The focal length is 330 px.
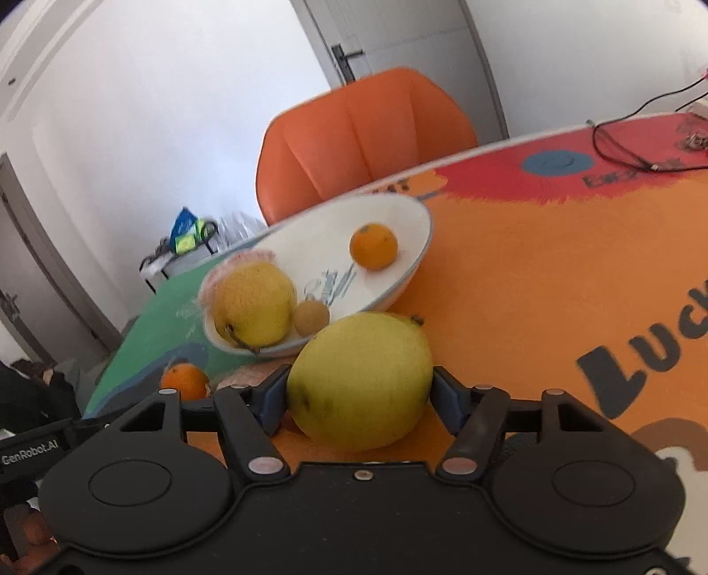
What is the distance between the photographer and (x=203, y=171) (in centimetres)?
173.0

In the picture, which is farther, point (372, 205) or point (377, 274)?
point (372, 205)

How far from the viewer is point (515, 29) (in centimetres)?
96.5

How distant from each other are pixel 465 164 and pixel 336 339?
14.60 inches

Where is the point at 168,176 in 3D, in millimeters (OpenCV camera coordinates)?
(-1221, -725, 1716)

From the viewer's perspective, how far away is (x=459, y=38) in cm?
134.9

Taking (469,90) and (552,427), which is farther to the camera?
(469,90)

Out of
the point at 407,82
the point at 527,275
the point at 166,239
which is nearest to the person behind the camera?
the point at 527,275

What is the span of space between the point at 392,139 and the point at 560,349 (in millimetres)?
609

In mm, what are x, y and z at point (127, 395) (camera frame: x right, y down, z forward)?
(-262, 115, 284)

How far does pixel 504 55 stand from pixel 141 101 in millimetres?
2045

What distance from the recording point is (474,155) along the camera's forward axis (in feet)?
1.41

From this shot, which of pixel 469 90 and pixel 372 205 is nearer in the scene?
pixel 372 205

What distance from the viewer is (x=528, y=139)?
411 mm

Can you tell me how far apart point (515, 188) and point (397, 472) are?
12.98 inches

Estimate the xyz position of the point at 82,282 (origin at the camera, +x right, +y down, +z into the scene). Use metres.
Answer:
(-2.265, -0.073, 1.935)

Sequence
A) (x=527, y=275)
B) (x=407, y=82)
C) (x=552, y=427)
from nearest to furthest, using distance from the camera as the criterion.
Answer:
(x=552, y=427)
(x=527, y=275)
(x=407, y=82)

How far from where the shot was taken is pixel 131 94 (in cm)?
136.4

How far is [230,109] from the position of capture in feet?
5.03

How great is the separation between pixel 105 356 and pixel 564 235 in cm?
322.4

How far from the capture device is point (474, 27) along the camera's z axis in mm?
1283

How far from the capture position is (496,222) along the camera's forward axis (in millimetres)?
273

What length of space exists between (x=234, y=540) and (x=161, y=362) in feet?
1.12
